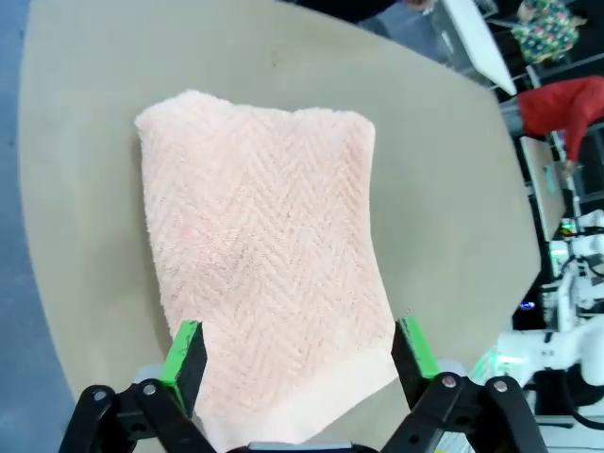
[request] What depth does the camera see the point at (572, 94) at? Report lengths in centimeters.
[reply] That's 140.1cm.
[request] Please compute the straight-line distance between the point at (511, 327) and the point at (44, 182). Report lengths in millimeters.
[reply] About 1218mm.
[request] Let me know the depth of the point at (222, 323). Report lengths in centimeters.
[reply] Around 24.2cm.
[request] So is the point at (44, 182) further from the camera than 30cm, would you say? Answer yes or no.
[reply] no
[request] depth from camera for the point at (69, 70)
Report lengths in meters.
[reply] 0.207m from the camera.
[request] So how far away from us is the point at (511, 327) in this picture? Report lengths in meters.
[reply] I'd estimate 0.958m.
